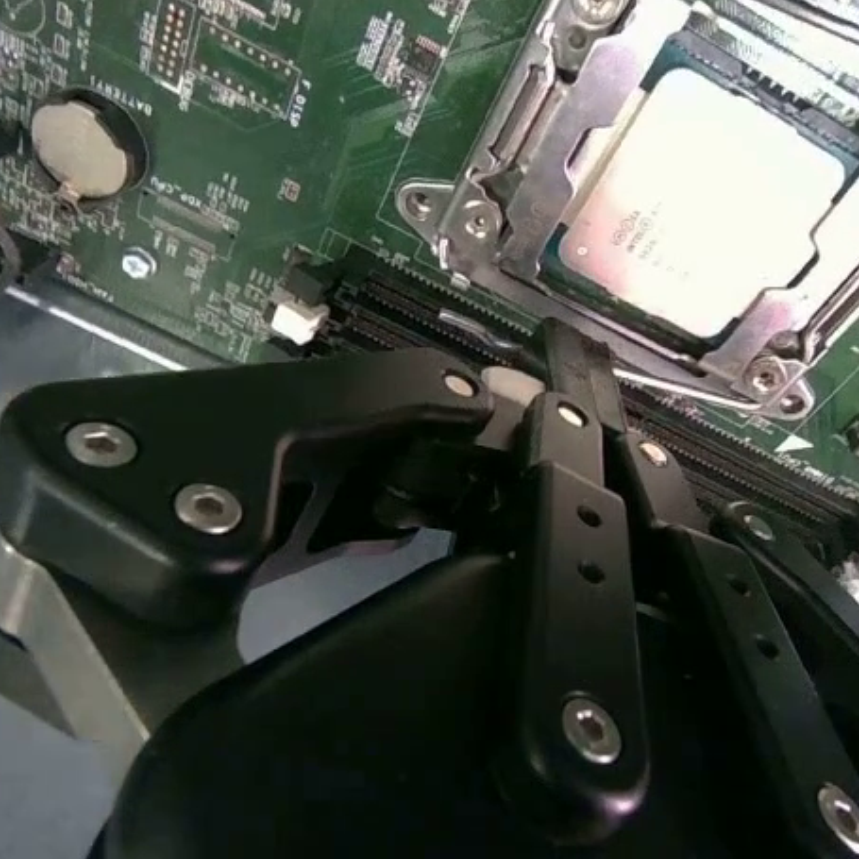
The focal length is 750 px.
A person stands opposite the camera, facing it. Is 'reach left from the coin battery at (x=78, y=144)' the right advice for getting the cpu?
yes
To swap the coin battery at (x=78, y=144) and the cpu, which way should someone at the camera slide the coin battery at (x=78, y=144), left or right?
right
